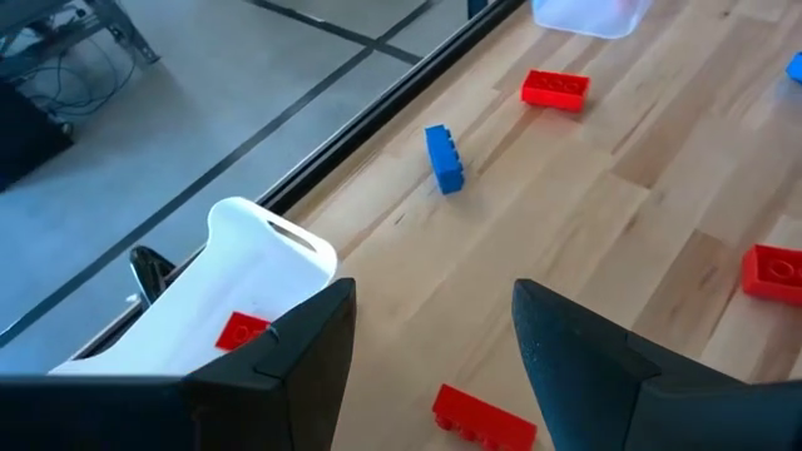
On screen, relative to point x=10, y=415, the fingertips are higher.
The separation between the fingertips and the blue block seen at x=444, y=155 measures 29.2 centimetres.
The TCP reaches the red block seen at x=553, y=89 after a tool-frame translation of 14.6 centimetres to the right, 4.8 centimetres up and 35.4 centimetres forward.
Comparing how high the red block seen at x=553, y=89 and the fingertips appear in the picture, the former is higher.
